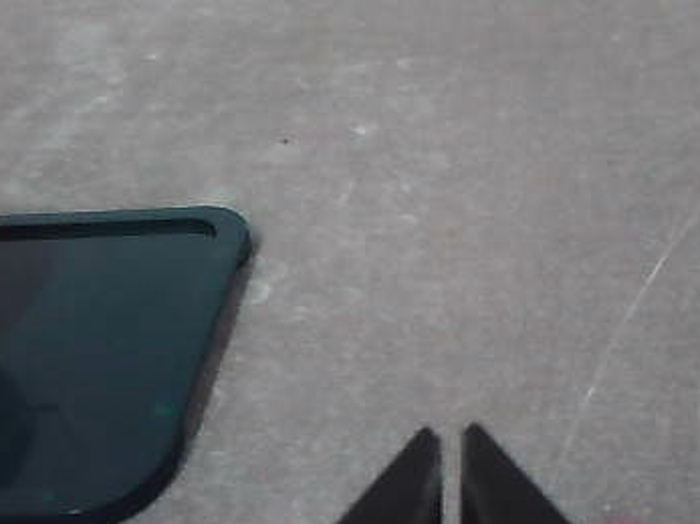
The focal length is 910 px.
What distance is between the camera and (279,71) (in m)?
0.531

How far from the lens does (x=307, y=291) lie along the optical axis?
1.154 feet

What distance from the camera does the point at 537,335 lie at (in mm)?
315

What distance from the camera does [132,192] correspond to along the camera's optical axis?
42.9 cm

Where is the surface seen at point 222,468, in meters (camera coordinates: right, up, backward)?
(-0.038, -0.063, -0.283)

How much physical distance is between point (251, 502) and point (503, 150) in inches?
8.86

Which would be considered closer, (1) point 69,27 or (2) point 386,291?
(2) point 386,291

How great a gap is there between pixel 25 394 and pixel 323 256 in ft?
0.390

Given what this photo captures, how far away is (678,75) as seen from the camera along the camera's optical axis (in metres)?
0.476

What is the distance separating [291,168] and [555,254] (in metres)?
0.142

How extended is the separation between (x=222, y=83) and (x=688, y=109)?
0.841 ft

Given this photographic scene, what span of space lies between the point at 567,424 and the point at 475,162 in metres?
0.172

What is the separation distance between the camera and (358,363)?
12.36 inches

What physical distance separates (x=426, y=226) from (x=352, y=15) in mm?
264

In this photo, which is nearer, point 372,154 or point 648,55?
point 372,154

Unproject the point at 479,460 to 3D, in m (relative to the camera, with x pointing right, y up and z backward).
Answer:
(0.015, -0.024, -0.108)

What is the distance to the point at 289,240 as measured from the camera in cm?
38.3

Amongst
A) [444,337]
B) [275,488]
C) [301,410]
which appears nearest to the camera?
[275,488]

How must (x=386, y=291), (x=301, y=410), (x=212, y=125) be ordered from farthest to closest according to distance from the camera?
(x=212, y=125) > (x=386, y=291) > (x=301, y=410)

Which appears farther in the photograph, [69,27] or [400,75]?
[69,27]

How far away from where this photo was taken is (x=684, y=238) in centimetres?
35.3

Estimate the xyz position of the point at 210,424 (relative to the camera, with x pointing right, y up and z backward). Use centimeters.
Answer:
(-4.4, -5.2, -29.9)

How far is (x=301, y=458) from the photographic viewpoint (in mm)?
282
